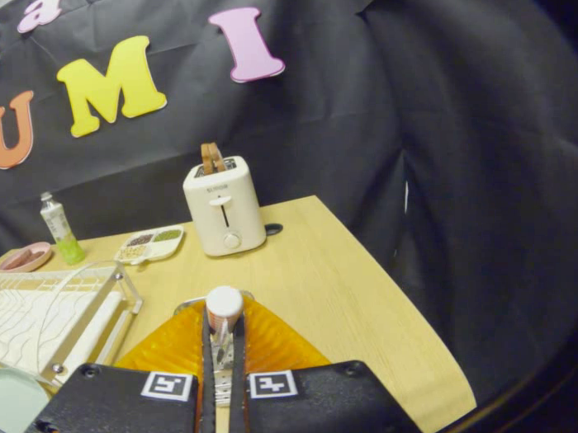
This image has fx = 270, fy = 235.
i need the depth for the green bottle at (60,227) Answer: 44.0 centimetres.
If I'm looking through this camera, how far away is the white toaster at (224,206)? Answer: 40.4 centimetres.
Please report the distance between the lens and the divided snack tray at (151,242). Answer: 51.9 centimetres.
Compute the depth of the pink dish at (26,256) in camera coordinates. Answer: 50.0 centimetres.
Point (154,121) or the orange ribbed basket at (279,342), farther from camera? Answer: Point (154,121).
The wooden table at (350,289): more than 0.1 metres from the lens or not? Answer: Yes.
